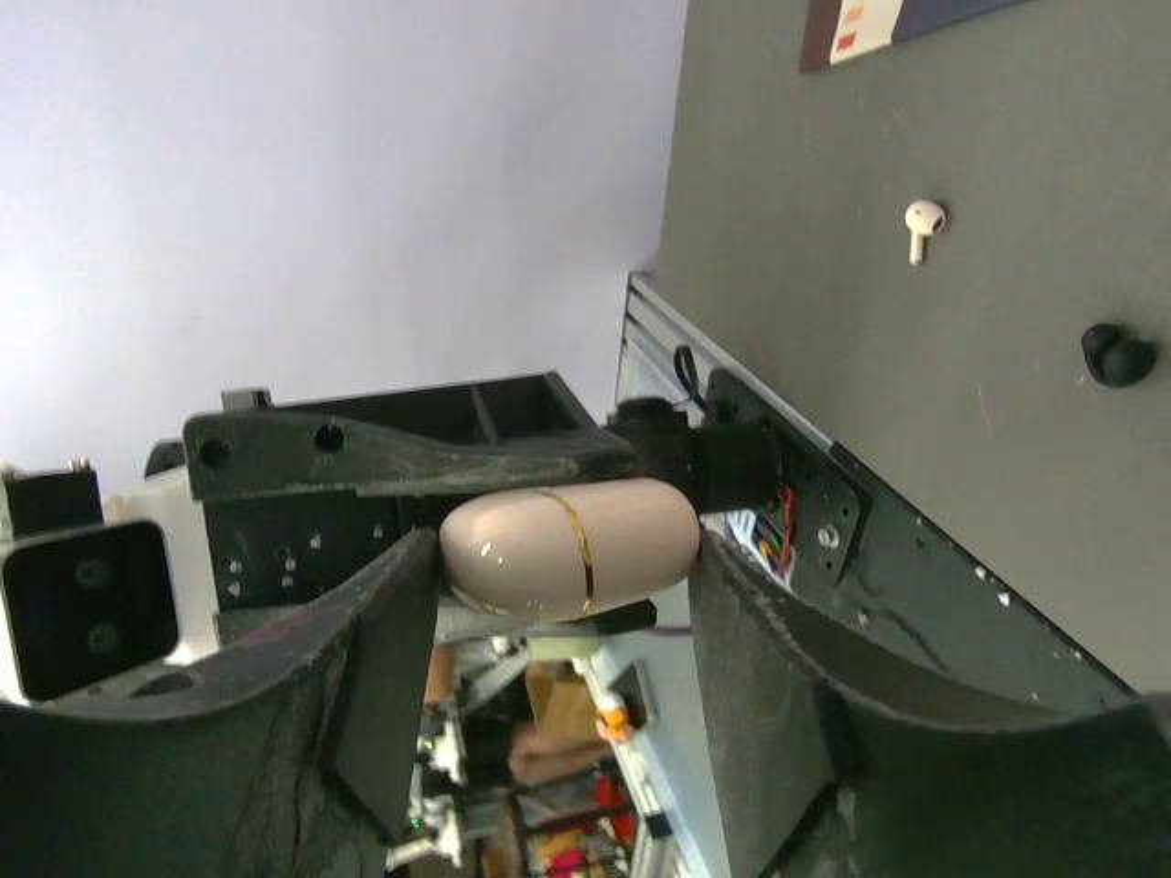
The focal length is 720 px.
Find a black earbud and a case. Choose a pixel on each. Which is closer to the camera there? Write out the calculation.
Black earbud: pixel (1104, 352), depth ≈ 27.2 cm
Case: pixel (571, 546), depth ≈ 12.6 cm
Compare the depths: 12.6 < 27.2
Answer: case
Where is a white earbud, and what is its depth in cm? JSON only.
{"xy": [924, 224], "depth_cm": 35.1}
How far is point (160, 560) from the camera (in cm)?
20.2
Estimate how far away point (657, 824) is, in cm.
76.4
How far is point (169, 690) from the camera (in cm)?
6.9
